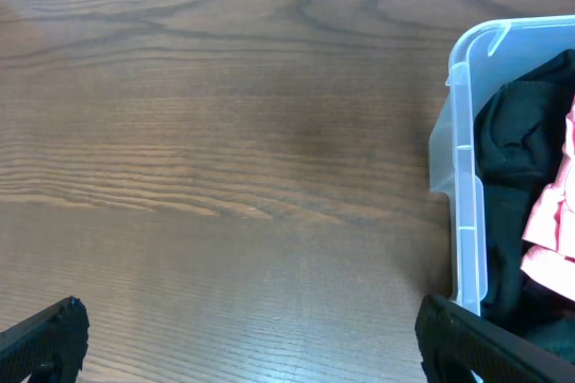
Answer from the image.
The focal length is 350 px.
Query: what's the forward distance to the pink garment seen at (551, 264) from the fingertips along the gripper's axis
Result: 11.3 centimeters.
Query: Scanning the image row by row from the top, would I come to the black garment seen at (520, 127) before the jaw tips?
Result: Yes.
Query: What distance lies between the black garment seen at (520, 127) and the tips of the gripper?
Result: 26.8 centimeters.
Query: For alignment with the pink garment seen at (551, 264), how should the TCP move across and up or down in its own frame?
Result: Right: 20.4 centimeters; down: 7.1 centimeters.
